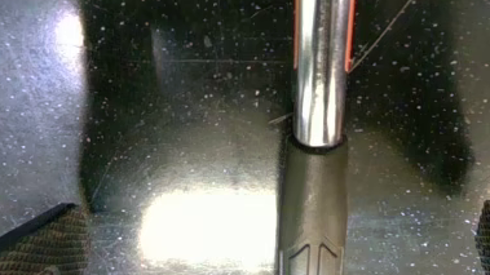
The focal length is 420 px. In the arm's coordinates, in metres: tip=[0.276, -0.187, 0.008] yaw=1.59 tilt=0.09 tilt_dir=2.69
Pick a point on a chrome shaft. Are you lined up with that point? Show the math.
Chrome shaft: pixel (317, 12)
Going straight down, the gripper lands at: (284, 210)
Error right in the image ≈ 0.006 m
Error up in the image ≈ 0.047 m
Image right, in the arm's axes = (cos(yaw), sin(yaw)) = (cos(1.59), sin(1.59)) = (-0.019, 1.000)
Image up, in the arm's axes = (-sin(yaw), cos(yaw)) = (-1.000, -0.019)
Move = error right * image right + error up * image up = 0.006 * (-0.019, 1.000) + 0.047 * (-1.000, -0.019) = (-0.047, 0.005) m
New position = tip + move = (0.276, -0.187) + (-0.047, 0.005) = (0.229, -0.182) m
Distance to move = sqrt((-0.047)^2 + 0.005^2) = 0.047 m
Lined up (within 0.02 m)? 0.047 >= 0.02, so no
